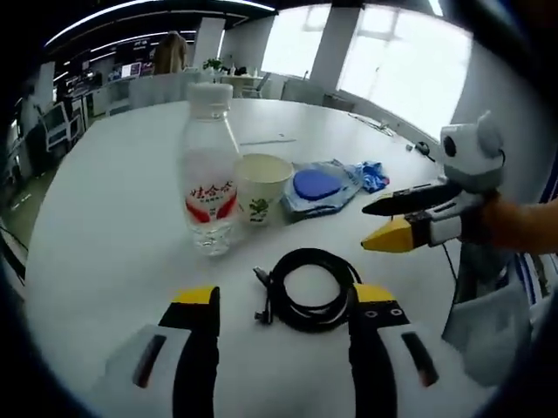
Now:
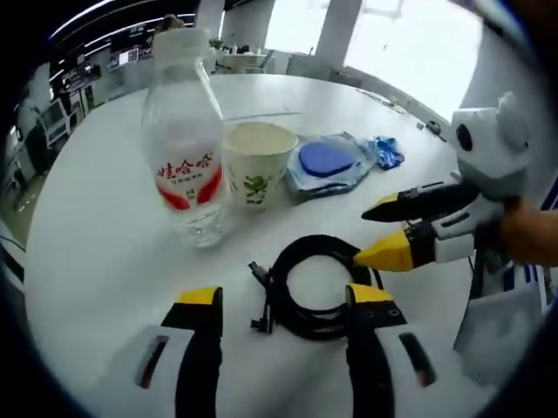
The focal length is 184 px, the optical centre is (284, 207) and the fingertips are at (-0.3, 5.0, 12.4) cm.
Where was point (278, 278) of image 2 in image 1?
[277, 280]
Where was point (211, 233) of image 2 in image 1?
[220, 244]
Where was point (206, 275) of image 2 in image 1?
[214, 278]
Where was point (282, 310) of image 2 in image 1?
[280, 306]
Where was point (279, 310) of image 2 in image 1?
[277, 306]
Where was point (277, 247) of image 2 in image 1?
[275, 257]
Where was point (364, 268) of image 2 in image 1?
[348, 274]
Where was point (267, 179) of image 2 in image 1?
[268, 202]
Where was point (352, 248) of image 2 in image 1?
[338, 259]
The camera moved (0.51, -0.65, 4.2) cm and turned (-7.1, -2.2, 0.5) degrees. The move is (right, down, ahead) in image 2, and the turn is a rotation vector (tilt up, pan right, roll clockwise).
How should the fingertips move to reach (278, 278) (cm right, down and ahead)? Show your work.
Same point in image 1: (277, 280)
Lens distortion: small
With the camera's turn undone = (277, 280) rotated by (7.1, 2.2, -0.5) degrees = (285, 255)
Disparity in y = 255 − 278 = -23 px
Pixels from centre = 255 − 207 = 48 px
Depth = (focal length × move down − pixels from centre × move ahead) ÷ disparity = (184 × (-0.65) − 48 × 4.2) ÷ (-23) = (-119.6 − 201.6) ÷ (-23) = -321.2 ÷ (-23) = 14.0 cm
Right of the camera ≈ -0.4 cm
Down from the camera ≈ 5.8 cm
From the fingertips = (right, down, depth) − fingertips = (-0.4, 5.8, 14.0) − (-0.3, 5.0, 12.4) = (-0.1, 0.8, 1.6) cm
If I closed now, would that point be between the fingertips? no
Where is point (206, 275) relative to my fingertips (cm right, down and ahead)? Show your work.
Same point in image 1: (214, 278)
Lens distortion: significant, but it mostly cancels in the depth
With the camera's turn undone = (214, 278) rotated by (7.1, 2.2, -0.5) degrees = (225, 253)
Disparity in y = 253 − 275 = -22 px
Pixels from centre = 253 − 207 = 46 px
Depth = (focal length × move down − pixels from centre × move ahead) ÷ disparity = (184 × (-0.65) − 46 × 4.2) ÷ (-22) = (-119.6 − 193.2) ÷ (-22) = -312.8 ÷ (-22) = 14.2 cm
Right of the camera ≈ -6.8 cm
Down from the camera ≈ 5.9 cm
From the fingertips = (right, down, depth) − fingertips = (-6.8, 5.9, 14.2) − (-0.3, 5.0, 12.4) = (-6.5, 0.9, 1.8) cm
If I closed now, would that point be between the fingertips? no
